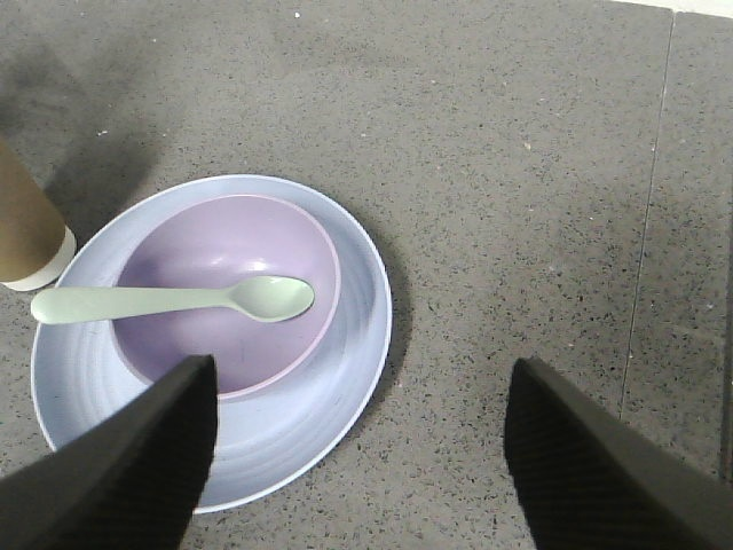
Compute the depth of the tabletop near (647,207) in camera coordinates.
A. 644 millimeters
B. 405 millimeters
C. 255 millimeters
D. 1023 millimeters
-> B. 405 millimeters
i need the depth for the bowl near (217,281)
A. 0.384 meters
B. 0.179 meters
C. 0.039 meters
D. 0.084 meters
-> A. 0.384 meters
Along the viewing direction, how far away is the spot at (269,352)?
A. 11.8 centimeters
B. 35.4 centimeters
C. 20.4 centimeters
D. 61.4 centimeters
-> B. 35.4 centimeters
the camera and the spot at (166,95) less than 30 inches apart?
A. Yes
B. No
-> A. Yes
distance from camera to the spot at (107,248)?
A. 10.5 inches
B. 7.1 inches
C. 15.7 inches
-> C. 15.7 inches
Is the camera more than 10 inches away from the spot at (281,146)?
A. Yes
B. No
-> A. Yes
